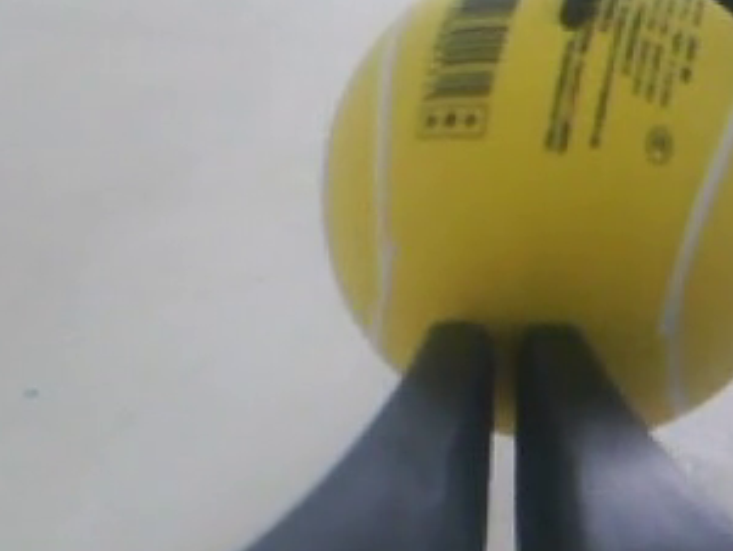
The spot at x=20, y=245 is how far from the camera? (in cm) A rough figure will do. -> approx. 47cm
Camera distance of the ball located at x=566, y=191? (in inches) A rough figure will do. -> approx. 5in
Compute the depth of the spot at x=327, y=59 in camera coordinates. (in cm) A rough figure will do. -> approx. 58cm
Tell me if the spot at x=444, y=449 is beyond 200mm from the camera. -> no
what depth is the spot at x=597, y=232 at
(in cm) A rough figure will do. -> approx. 12cm
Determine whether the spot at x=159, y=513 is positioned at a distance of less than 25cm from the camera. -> no
